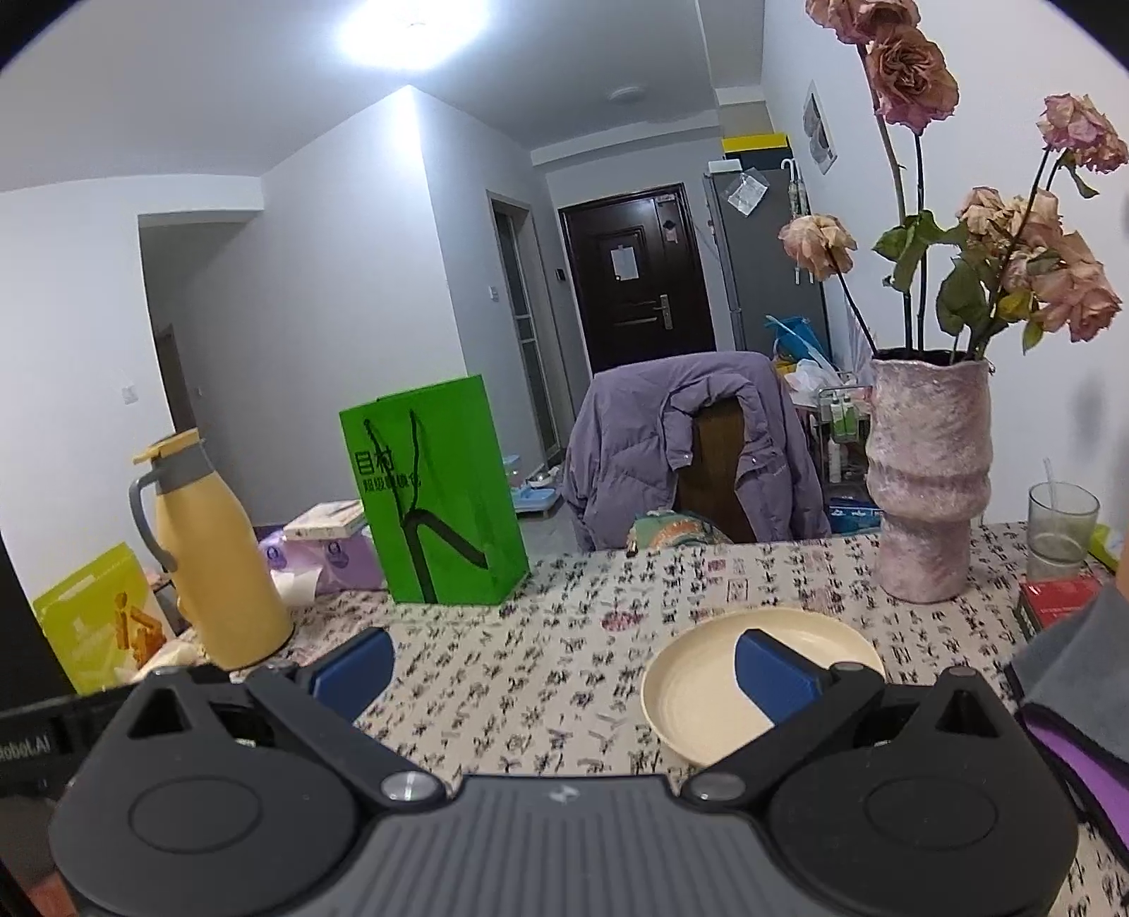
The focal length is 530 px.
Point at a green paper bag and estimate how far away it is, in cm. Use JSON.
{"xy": [425, 456], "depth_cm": 61.0}
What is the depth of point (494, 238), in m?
3.33
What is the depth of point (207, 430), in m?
3.70
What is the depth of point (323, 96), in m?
2.11
